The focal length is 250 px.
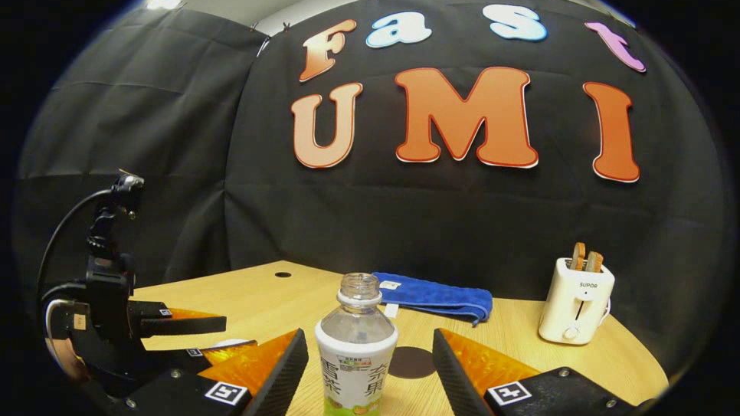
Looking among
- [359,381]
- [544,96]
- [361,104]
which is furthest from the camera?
[361,104]

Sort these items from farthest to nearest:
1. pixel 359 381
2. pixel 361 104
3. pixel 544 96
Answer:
1. pixel 361 104
2. pixel 544 96
3. pixel 359 381

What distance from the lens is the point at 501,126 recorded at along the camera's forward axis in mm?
514

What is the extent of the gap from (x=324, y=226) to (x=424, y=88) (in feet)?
1.830

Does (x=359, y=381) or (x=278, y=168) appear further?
(x=278, y=168)

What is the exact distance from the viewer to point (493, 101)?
20.23 inches

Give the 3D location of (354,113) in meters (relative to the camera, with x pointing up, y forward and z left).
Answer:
(0.333, 0.704, 0.047)

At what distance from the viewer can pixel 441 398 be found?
8.73 inches

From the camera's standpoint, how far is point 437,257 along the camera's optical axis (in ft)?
2.005

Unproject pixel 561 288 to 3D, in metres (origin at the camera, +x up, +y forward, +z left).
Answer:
(-0.154, 0.318, -0.347)

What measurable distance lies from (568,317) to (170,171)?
4.564ft

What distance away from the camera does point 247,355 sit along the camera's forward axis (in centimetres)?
9.6

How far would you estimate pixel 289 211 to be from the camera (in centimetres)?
82.8

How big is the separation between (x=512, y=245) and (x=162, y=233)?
1272mm

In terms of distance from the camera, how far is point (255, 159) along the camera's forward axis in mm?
909

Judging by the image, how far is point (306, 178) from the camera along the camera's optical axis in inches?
31.10

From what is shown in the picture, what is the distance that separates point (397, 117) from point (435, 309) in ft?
1.858

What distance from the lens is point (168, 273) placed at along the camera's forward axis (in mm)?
767

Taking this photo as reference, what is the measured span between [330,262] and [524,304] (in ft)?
1.953

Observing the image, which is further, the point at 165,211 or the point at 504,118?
the point at 165,211

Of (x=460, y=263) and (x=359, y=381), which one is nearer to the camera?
(x=359, y=381)

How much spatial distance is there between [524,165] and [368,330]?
0.547 meters

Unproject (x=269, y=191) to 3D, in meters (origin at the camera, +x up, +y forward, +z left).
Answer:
(0.078, 0.872, 0.380)
